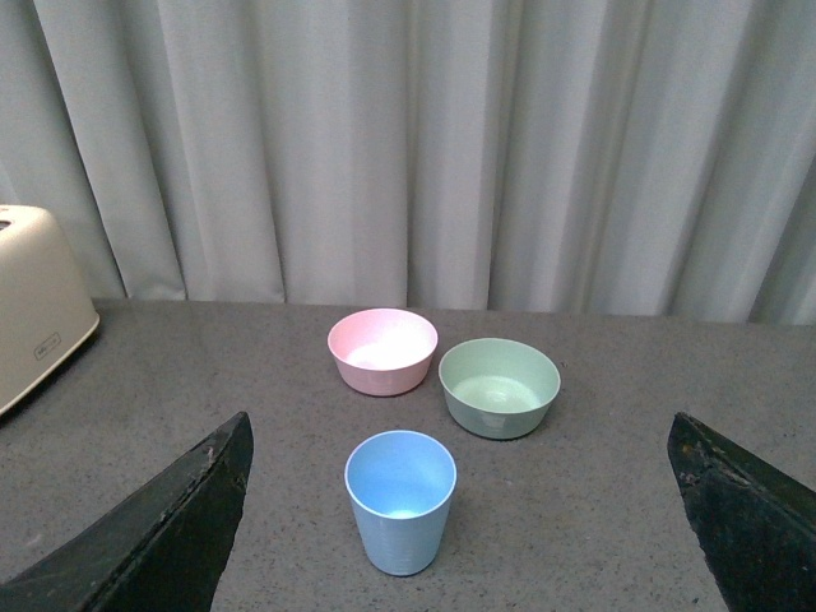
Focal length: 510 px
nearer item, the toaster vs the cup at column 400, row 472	the cup
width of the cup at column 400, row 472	2.9 inches
